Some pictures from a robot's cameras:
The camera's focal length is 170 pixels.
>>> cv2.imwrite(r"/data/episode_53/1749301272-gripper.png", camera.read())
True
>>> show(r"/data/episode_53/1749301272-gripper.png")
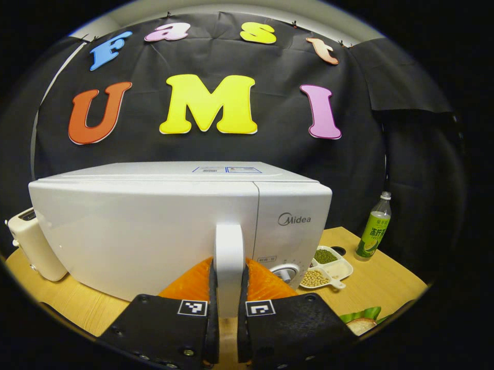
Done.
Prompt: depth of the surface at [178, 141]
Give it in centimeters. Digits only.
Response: 47.7

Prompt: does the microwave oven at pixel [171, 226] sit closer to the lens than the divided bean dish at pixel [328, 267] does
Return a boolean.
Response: True

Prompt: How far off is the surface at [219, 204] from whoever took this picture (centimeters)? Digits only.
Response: 12.0

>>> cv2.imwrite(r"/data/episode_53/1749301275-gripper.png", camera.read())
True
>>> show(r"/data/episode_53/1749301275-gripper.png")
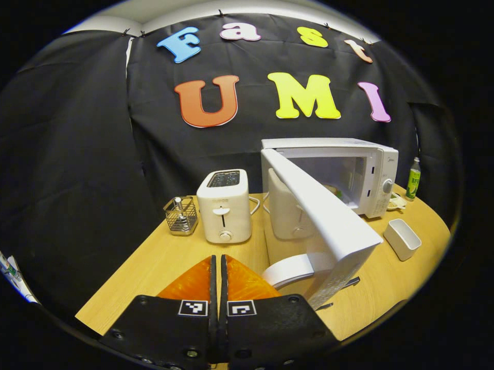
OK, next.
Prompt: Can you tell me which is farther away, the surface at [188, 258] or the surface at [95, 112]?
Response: surface at [95, 112]

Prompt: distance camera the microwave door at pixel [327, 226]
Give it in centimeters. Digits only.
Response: 9.0

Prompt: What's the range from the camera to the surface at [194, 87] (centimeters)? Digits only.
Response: 59.1

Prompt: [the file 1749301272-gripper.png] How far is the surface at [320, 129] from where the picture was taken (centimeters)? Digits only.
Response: 55.6

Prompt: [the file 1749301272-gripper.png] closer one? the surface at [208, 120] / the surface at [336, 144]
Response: surface at [208, 120]

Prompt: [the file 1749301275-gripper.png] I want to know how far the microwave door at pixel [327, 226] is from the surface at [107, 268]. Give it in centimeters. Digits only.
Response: 86.7

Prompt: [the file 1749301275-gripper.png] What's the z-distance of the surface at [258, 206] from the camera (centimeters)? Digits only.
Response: 55.1

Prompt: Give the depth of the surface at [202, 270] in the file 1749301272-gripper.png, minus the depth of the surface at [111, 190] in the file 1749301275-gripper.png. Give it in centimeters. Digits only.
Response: -40.9

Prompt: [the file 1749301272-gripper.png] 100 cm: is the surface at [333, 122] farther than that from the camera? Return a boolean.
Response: False

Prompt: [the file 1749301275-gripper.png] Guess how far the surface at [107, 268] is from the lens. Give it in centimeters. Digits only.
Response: 45.2

